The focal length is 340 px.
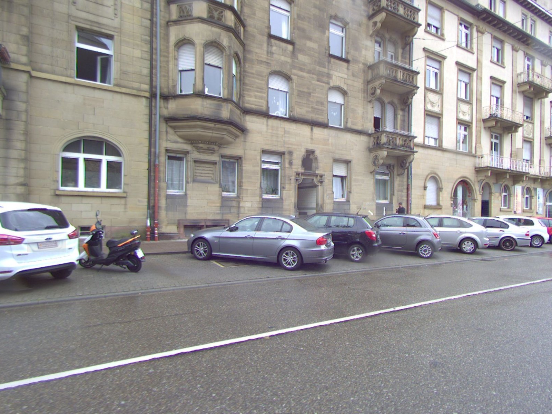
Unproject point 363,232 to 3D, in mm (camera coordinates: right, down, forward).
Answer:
(2779, 763, 10718)

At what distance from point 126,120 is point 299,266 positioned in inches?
335

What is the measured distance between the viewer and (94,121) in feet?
40.5

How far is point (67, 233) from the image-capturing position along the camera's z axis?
7.08 meters

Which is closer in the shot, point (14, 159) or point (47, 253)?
point (47, 253)

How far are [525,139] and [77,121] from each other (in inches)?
1310

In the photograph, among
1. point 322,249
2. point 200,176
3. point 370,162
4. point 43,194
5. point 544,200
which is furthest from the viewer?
point 544,200

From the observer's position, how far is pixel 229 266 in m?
9.14

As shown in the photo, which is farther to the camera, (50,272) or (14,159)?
(14,159)

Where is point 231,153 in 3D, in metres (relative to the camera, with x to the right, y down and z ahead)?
(-1.94, -2.26, 14.92)

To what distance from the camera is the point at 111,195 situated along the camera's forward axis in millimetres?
12621

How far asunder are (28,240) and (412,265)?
9.58 m

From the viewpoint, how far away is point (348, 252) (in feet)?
35.8

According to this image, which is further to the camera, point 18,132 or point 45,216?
point 18,132

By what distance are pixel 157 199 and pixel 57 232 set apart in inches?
261

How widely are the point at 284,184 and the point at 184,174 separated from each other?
4719mm

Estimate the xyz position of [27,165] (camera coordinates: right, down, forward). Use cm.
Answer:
(-809, -130, 1138)

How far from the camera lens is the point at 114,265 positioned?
28.6 ft

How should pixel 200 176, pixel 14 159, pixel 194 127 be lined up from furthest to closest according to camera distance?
pixel 200 176 → pixel 194 127 → pixel 14 159

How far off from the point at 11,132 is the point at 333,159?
43.8 ft

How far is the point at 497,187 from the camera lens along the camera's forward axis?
26.0 metres

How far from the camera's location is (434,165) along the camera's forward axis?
22116mm

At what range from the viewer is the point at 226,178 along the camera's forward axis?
1549 centimetres
